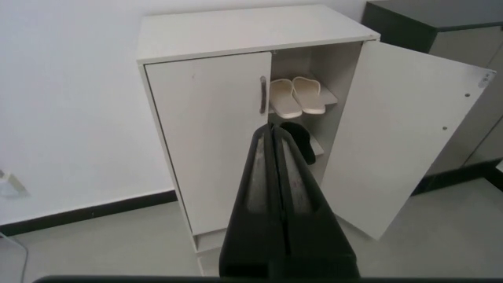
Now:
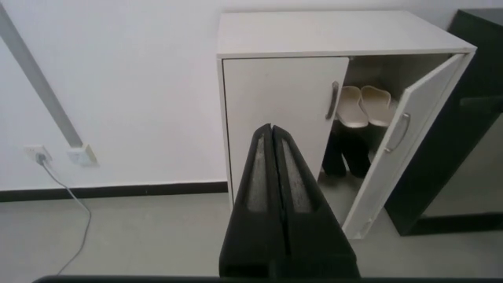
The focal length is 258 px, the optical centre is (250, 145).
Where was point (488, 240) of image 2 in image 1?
[420, 202]
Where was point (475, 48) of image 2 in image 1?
[379, 35]
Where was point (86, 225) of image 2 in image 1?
[23, 264]
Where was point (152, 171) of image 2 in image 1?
[95, 191]
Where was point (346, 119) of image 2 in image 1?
[281, 111]
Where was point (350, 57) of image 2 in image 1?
[272, 52]
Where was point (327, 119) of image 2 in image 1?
[261, 113]
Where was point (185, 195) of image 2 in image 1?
[136, 210]
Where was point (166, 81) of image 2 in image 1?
[94, 93]
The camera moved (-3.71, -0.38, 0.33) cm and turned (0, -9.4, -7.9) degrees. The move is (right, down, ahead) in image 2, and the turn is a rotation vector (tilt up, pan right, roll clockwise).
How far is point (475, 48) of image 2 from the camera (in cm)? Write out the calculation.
Same point in image 1: (379, 35)
Lens distortion: small
Corrected for the turn = (379, 35) rotated by (0, 9.4, 7.9) degrees = (453, 47)
Parallax in x = 453 − 475 = -22 px
Pixels from centre = 453 − 250 = 203 px
Depth = (focal length × move right − pixels from centre × move ahead) ÷ parallax = (258 × (-3.71) − 203 × 0.33) ÷ (-22) = (-957.18 − 66.99) ÷ (-22) = -1024.17 ÷ (-22) = 46.6 cm
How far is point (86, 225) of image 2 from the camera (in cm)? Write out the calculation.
Same point in image 1: (23, 264)
Lens distortion: small
Corrected for the turn = (23, 264) rotated by (0, 9.4, 7.9) degrees = (77, 224)
Parallax in x = 77 − 86 = -9 px, too small to triangulate
Depth by eye ≈ 98.0 cm
